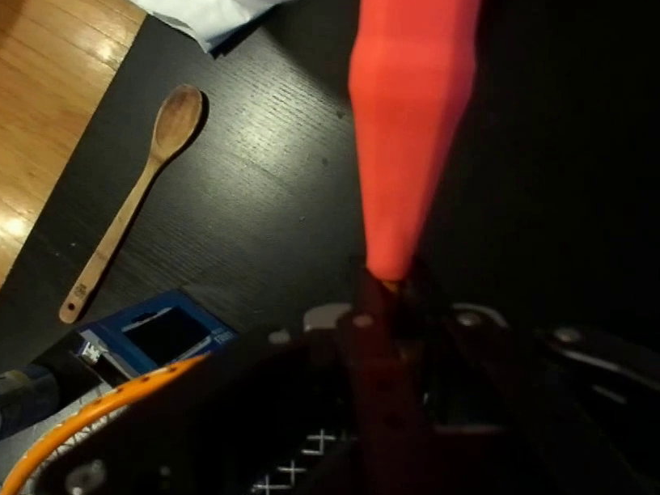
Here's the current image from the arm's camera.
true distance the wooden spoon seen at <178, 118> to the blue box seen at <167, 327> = 224 millimeters
